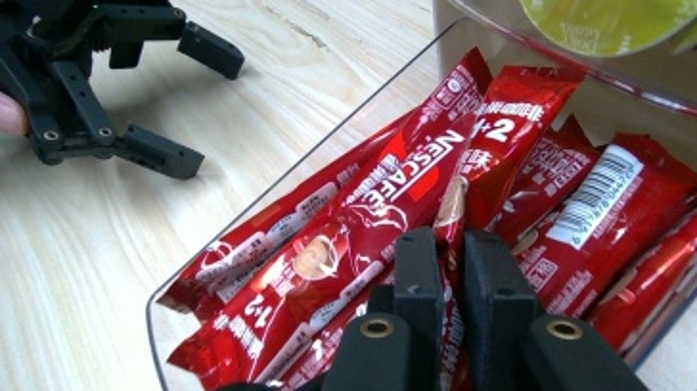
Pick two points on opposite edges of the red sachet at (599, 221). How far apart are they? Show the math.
True span ≈ 2.3 cm
Edges: (572, 197), (636, 254)
Span in pixels = √((636 - 572)² + (254 - 197)²) = 86 px
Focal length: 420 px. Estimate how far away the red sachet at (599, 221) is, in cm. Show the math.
Distance = focal length · true span / span in pixels = 420 · 2.3 / 86 = 11.2 cm
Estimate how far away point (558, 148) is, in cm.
13.7
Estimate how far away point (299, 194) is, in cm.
14.5
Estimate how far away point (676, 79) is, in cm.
10.1
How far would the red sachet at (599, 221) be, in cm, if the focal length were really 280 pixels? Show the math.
Distance = focal length · true span / span in pixels = 280 · 2.3 / 86 = 7.5 cm
